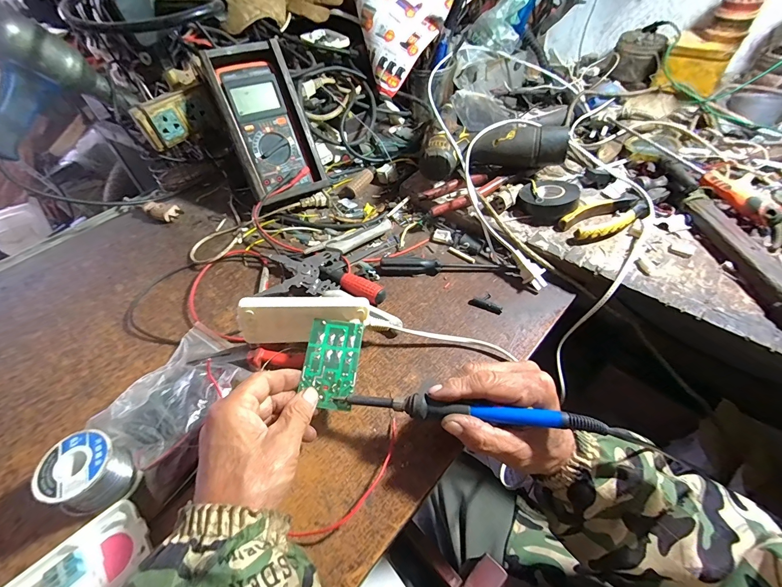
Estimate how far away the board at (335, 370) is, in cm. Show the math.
Opposite edges: (336, 320), (322, 409)
Physical size parallel to the image plane: about 8.7 cm
Apparent size = sqrt((336 - 322)^2 + (409 - 320)^2) = 90 px
Focal length: about 350 px
Distance from the camera = focal length * physical size / apparent size = 350 * 8.7 / 90 = 33.8 cm
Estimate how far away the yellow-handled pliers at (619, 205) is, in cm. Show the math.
Opposite edges: (559, 230), (667, 180)
Physical size parallel to the image plane: about 15.8 cm
Apparent size = sqrt((667 - 559)^2 + (230 - 180)^2) = 119 px
Distance from the camera = focal length * physical size / apparent size = 350 * 15.8 / 119 = 46.5 cm
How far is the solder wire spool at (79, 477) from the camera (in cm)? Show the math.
Opposite edges: (36, 500), (125, 450)
Physical size parallel to the image plane: about 8.3 cm
Apparent size = sqrt((125 - 36)^2 + (500 - 450)^2) = 102 px
Distance from the camera = focal length * physical size / apparent size = 350 * 8.3 / 102 = 28.5 cm
